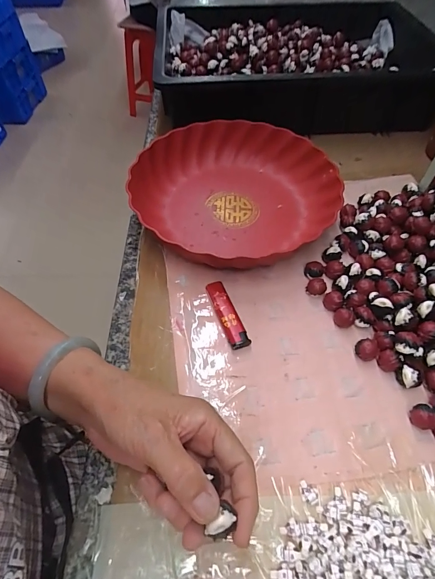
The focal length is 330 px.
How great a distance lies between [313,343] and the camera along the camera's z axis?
0.324 meters

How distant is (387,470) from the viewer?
10.20 inches

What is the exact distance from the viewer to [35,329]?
277mm

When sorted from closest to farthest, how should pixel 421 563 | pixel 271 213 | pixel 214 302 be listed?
pixel 421 563 < pixel 214 302 < pixel 271 213

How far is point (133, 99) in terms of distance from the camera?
7.428ft

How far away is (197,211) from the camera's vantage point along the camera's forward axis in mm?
425

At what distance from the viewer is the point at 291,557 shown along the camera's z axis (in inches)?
8.69

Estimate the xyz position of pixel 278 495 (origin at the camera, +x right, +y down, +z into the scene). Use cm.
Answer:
(4.5, 15.3, 24.7)

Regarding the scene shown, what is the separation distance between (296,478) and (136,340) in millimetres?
184

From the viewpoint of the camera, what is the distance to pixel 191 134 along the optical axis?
0.462 m

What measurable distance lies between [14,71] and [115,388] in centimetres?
277.0

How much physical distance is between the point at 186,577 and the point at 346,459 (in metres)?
0.142

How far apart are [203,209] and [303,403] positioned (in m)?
0.263

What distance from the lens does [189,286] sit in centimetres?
35.9

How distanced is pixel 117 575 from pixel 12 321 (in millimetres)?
204

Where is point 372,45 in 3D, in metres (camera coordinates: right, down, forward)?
(0.331, -0.521, 0.713)

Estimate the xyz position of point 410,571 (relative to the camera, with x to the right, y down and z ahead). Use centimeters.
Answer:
(12.2, 17.8, 21.0)

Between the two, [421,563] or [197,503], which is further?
[421,563]

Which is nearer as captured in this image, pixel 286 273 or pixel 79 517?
pixel 79 517

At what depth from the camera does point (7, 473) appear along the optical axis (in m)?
0.197

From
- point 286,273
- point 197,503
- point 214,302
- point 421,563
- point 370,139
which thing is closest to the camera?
point 197,503

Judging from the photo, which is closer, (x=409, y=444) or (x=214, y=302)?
(x=409, y=444)

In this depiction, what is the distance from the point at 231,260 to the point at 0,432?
22.2 cm
